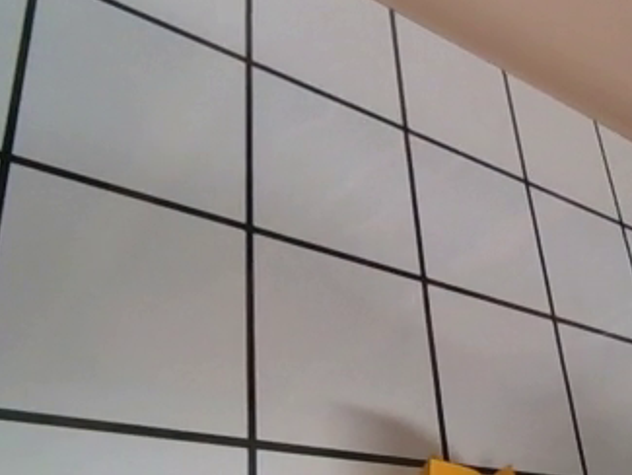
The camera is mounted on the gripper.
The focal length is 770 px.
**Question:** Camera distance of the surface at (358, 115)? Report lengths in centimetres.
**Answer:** 43.4 centimeters

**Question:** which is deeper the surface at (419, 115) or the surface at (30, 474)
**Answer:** the surface at (419, 115)

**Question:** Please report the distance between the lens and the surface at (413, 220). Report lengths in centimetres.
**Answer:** 41.7 centimeters

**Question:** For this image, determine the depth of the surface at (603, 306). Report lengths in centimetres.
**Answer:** 47.9 centimeters

